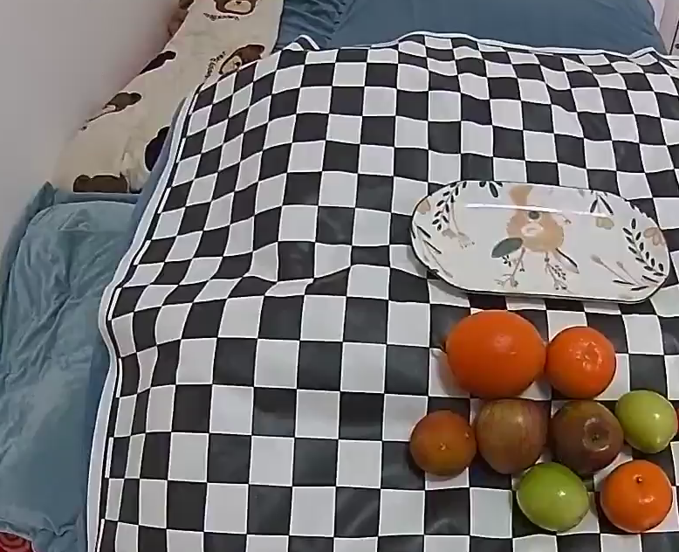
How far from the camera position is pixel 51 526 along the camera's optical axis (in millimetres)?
740

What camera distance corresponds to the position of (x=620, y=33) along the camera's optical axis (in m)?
1.351

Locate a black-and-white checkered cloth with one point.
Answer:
[321,238]

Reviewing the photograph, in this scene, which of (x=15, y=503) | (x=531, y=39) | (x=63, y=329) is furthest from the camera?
(x=531, y=39)

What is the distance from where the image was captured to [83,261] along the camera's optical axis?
1012 millimetres

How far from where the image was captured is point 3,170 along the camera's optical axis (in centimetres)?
93.2

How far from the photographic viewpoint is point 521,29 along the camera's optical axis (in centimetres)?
140.3

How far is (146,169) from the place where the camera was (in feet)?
3.764

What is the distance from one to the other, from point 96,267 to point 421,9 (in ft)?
3.928

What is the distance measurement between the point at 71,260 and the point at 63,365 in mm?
231

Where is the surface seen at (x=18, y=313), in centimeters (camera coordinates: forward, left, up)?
(96.3, 66.1, -3.3)

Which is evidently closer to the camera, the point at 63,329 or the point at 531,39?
the point at 63,329

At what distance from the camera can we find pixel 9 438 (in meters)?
0.836

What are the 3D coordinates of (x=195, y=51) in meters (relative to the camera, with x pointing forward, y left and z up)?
(1.427, 0.422, 0.668)

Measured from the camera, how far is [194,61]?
1.394 meters

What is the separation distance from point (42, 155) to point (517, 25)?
4.224ft

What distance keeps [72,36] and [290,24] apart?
700 millimetres
